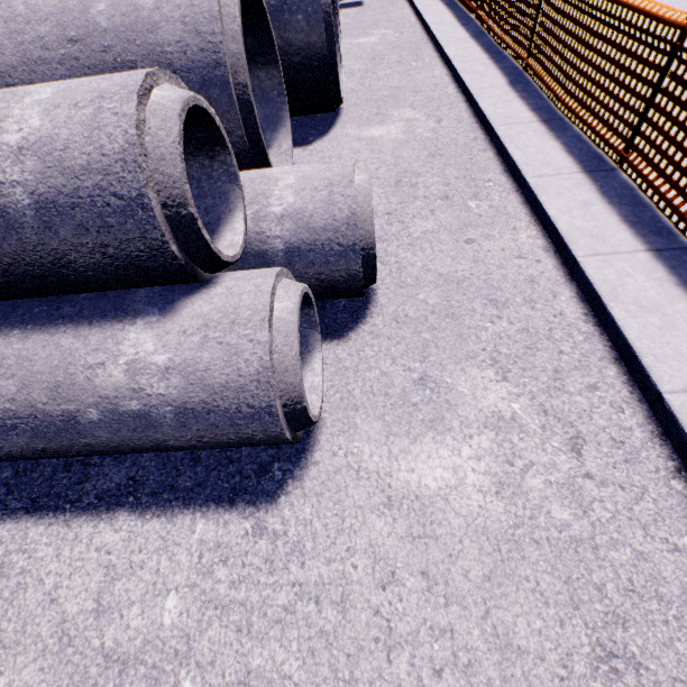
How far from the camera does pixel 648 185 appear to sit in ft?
10.5

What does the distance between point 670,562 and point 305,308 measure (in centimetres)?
237

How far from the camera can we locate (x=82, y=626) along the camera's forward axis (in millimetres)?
1852

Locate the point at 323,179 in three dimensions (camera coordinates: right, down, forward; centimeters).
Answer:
(-13, -113, 248)

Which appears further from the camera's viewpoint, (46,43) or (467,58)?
(467,58)

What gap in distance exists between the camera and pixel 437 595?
1.76 metres

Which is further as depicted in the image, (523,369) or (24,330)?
(523,369)

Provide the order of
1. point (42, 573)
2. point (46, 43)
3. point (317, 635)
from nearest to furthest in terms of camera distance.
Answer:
point (317, 635) < point (42, 573) < point (46, 43)

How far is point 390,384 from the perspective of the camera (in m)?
2.51

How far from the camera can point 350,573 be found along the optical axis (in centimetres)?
186

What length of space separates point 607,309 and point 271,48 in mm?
4406

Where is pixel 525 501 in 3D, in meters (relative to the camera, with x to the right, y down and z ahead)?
(1.01, 0.87, 1.96)

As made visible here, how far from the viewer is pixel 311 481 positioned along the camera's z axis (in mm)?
2168

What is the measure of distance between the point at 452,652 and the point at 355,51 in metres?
9.49

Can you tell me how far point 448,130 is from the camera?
4793 mm

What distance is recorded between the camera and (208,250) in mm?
1834

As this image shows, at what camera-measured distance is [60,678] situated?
1735 mm

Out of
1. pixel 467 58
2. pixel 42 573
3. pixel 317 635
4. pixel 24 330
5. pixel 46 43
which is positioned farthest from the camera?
pixel 467 58

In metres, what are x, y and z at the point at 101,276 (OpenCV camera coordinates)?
(-1.22, -0.34, 1.83)

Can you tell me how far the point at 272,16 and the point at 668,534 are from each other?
6.06 meters

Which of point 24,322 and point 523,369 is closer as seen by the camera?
point 24,322

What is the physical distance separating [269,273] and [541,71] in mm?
5988

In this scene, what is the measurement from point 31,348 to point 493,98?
19.2ft
